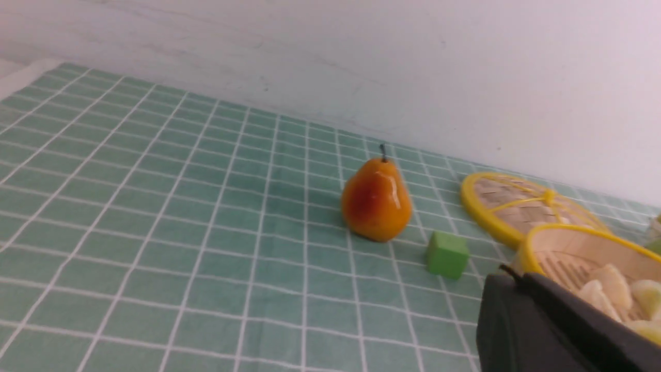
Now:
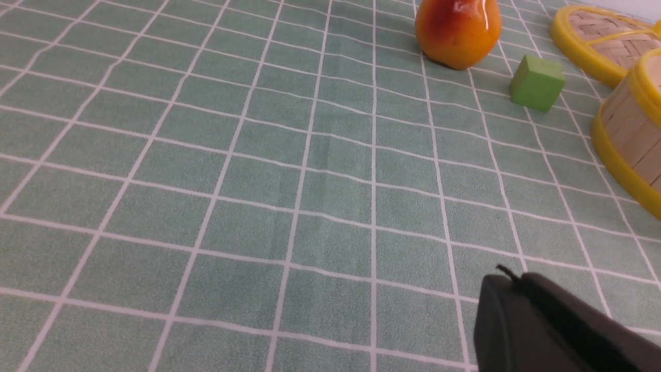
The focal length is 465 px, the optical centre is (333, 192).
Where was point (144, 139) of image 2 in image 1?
[86, 341]
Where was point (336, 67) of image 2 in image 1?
[271, 247]
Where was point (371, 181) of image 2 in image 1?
[300, 365]
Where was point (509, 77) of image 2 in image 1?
[424, 246]
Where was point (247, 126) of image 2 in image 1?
[186, 317]
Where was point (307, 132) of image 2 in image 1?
[242, 318]
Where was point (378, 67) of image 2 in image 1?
[309, 244]
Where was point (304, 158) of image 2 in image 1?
[238, 347]
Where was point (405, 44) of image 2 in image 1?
[333, 219]
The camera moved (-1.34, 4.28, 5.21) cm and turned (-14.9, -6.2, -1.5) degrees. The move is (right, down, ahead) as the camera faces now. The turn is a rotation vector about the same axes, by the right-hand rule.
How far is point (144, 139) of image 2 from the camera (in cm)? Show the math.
Match in image 1: (86, 341)
Lens distortion: small
Corrected for the turn = (86, 341) rotated by (14.9, 6.2, 1.5) degrees = (155, 206)
Parallax in y = 206 − 139 = 67 px
Pixels from centre = 206 − 192 = 14 px
Depth = (focal length × move down − pixels from centre × move ahead) / parallax = (465 × 4.28 − 14 × 5.21) / 67 = (1990.2 − 72.94) / 67 = 1917.26 / 67 = 28.6 cm
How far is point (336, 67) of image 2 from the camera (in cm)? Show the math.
Match in image 1: (271, 247)
Lens distortion: small
Corrected for the turn = (271, 247) rotated by (14.9, 6.2, 1.5) degrees = (322, 124)
Parallax in y = 124 − 67 = 57 px
Pixels from centre = 124 − 192 = -68 px
Depth = (focal length × move down − pixels from centre × move ahead) / parallax = (465 × 4.28 − (-68) × 5.21) / 57 = (1990.2 − (-354.28)) / 57 = 2344.48 / 57 = 41.1 cm
